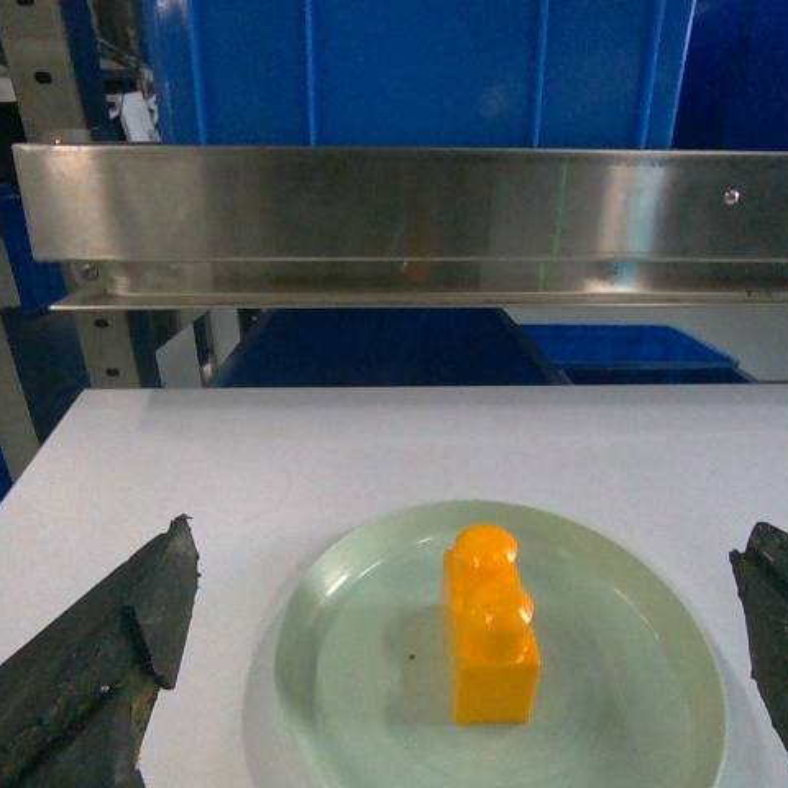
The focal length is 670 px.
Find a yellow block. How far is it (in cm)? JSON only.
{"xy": [490, 631], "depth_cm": 24.6}
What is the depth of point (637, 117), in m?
0.408
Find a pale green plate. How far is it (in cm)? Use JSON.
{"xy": [654, 691], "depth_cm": 27.6}
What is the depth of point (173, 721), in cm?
26.3
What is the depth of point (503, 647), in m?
0.246
